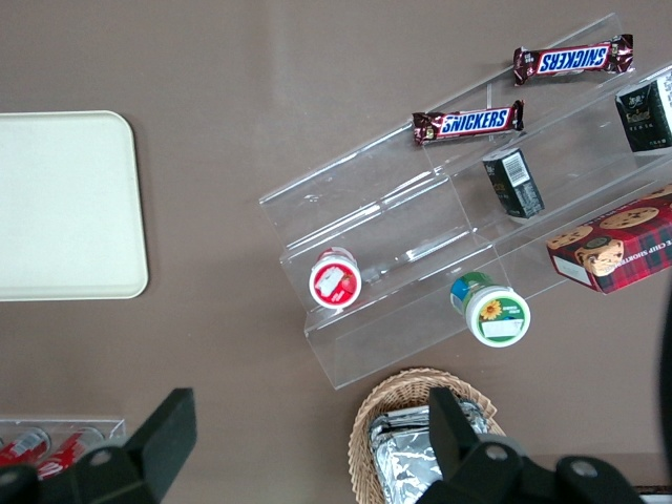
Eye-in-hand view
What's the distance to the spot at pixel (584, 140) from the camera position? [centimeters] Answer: 54.8
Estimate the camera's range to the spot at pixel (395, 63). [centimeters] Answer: 53.7
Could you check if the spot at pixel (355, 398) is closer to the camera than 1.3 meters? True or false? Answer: True.
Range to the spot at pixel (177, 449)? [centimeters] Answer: 12.6
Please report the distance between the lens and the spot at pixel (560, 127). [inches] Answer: 21.4
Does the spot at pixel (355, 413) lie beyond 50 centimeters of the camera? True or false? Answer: True.
